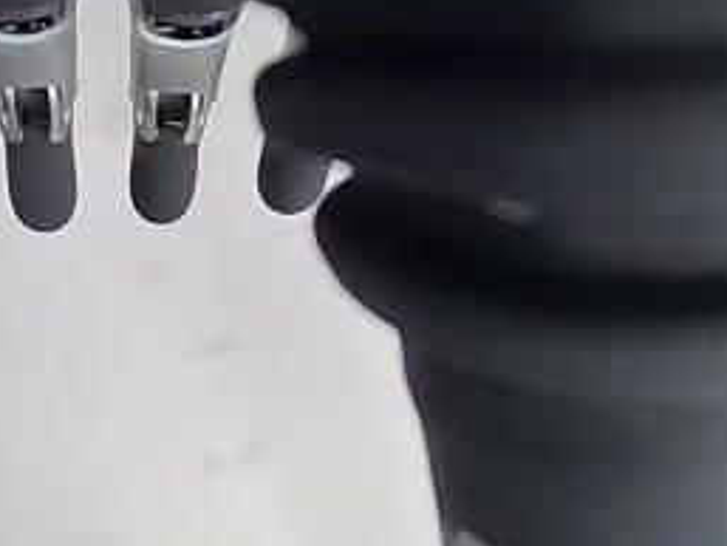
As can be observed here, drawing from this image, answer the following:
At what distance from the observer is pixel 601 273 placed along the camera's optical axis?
0.223ft

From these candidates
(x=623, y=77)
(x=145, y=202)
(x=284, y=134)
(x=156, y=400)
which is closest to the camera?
(x=623, y=77)

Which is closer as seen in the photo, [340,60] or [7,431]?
[340,60]

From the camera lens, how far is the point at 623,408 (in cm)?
6.9

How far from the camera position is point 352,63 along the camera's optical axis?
0.074m

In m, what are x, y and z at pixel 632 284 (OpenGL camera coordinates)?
(0.018, -0.001, -0.067)

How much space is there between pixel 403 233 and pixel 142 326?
0.316 m

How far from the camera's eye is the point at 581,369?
6.9cm

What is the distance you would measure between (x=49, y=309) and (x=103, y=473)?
10.0 cm

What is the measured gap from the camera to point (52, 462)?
46.2 cm

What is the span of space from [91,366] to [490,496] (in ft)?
1.185

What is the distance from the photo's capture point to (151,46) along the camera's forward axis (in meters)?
0.147

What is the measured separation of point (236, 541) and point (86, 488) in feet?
0.337

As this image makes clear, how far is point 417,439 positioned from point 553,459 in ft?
0.863

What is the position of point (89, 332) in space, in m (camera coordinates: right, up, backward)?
(-0.132, -0.029, -0.396)

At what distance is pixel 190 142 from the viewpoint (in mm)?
171

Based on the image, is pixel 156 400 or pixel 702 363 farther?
pixel 156 400

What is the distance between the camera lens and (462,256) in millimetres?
76

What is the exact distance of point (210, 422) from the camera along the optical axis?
0.384 meters

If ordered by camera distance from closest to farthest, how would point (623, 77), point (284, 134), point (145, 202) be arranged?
point (623, 77), point (284, 134), point (145, 202)

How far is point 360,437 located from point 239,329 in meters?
0.065

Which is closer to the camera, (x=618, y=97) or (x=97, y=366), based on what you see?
(x=618, y=97)

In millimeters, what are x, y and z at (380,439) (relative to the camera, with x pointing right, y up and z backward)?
(5, -65, -341)
